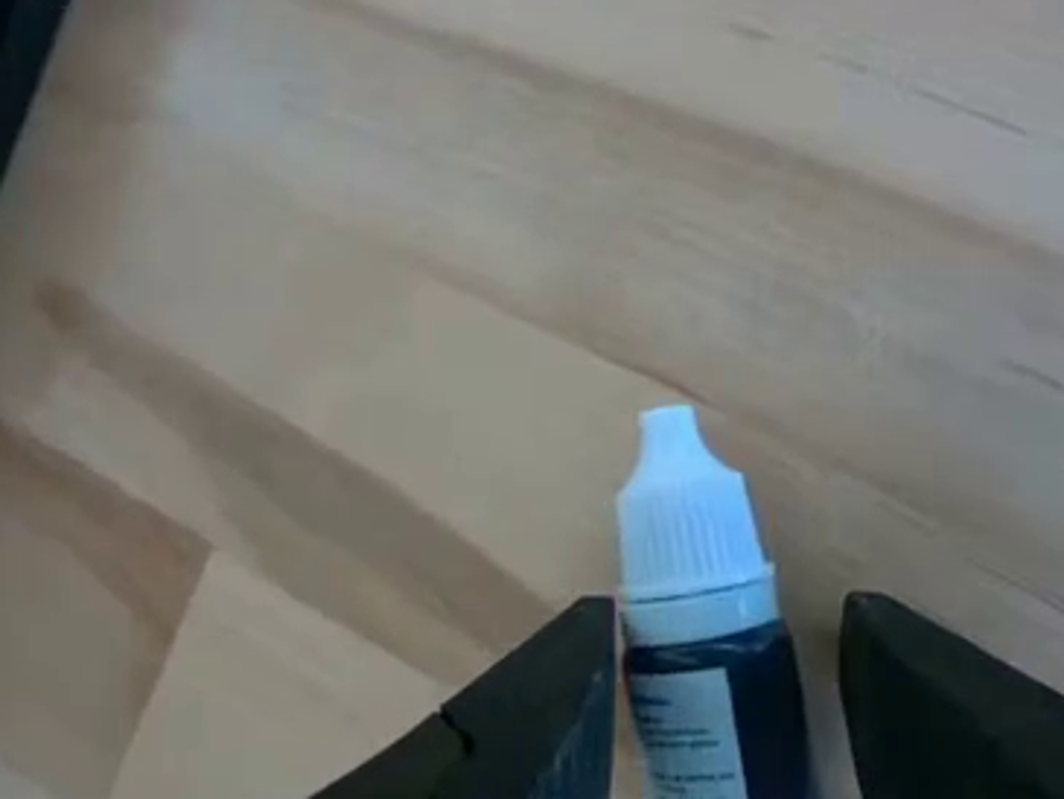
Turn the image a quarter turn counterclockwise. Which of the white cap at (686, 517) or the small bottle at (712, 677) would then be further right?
The small bottle.

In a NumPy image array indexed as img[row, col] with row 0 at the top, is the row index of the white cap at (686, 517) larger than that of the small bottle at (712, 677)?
No.

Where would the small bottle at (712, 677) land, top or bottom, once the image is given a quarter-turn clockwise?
Bottom.

